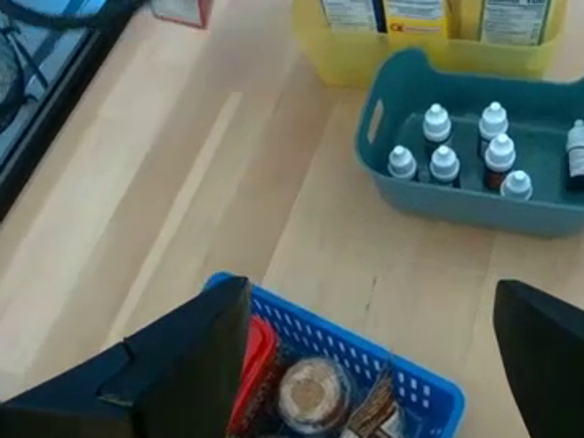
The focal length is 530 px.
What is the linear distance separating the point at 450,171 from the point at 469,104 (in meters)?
0.07

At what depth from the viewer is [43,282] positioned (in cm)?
41.1

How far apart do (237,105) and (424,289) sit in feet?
0.72

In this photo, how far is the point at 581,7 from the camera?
395 millimetres

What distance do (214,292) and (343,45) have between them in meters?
0.32

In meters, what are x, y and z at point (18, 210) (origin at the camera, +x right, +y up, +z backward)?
(-0.225, 0.007, -0.451)

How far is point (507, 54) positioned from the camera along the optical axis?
1.076ft

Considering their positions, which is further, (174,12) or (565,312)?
(174,12)

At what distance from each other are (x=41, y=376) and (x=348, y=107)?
0.29 meters

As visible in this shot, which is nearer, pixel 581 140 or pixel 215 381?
pixel 215 381

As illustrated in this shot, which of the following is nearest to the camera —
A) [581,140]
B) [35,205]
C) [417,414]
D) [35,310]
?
[417,414]

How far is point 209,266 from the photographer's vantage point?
380 millimetres

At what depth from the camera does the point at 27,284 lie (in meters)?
0.41

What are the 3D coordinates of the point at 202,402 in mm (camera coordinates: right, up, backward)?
(-13, -27, -80)

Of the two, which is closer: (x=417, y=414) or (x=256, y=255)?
(x=417, y=414)

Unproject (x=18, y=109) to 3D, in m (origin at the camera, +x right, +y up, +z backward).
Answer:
(-0.825, 0.334, -1.642)

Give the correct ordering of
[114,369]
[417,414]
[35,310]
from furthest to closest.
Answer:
[35,310]
[417,414]
[114,369]

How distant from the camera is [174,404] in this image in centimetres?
6.9

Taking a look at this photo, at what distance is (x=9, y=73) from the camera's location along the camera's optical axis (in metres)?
1.56

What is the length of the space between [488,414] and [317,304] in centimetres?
12.0

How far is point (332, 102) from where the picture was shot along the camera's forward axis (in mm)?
417

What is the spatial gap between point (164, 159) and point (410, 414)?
0.887 ft

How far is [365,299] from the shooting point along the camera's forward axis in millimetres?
339
